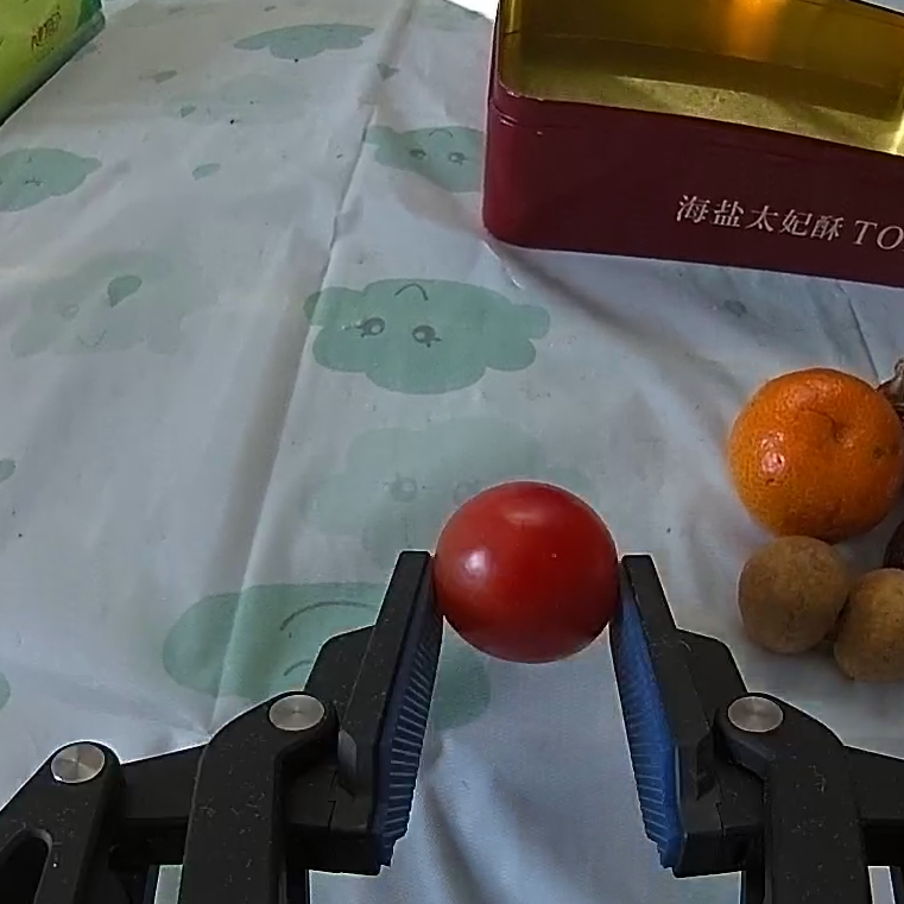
<question>Compared with the small red tomato @ 520,563, which side is the green tissue pack on in the image, left or right?</question>
<answer>left</answer>
<question>Tell me whether the small red tomato @ 520,563 needs to go down or up in the image to reach the green tissue pack.</question>
<answer>up</answer>
<question>So to get the small red tomato @ 520,563 to the green tissue pack, are we moving it closer to the camera or farther from the camera?</question>
<answer>farther</answer>
<question>Looking at the gripper camera image, is the small red tomato @ 520,563 wider than 0.015 m? (Y/N)</question>
<answer>Y</answer>
